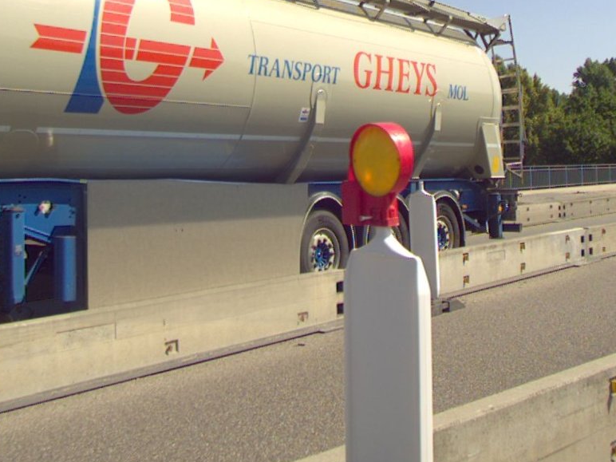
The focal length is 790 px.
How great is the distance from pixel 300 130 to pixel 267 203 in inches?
44.1

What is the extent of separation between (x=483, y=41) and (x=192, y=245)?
24.0 ft

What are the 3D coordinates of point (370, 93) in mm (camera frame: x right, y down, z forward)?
(757, -1620, 9613)

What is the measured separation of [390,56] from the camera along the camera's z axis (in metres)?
9.96

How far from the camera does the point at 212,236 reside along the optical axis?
7614mm

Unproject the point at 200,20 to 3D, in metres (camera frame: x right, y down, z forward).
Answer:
(-1.04, -1.95, 7.46)

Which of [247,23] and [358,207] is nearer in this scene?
[247,23]

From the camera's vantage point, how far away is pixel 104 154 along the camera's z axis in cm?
717

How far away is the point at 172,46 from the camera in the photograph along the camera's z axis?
23.5 feet

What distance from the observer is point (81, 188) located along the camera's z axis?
7.13 m

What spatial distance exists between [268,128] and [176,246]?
73.6 inches

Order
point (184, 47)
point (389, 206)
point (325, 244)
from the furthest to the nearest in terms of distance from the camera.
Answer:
point (389, 206)
point (325, 244)
point (184, 47)

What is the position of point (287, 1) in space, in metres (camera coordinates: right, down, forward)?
(-0.23, -2.51, 8.79)

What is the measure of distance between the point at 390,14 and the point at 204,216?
462 centimetres

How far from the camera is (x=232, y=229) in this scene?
7.82 m

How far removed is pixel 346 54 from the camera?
9.22m

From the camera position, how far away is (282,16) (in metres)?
8.50

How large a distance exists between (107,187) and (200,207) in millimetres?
889

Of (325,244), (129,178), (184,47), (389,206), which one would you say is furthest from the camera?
(389,206)

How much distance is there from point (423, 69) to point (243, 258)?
13.5ft

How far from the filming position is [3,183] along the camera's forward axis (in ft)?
21.5

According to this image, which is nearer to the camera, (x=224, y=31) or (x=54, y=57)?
(x=54, y=57)
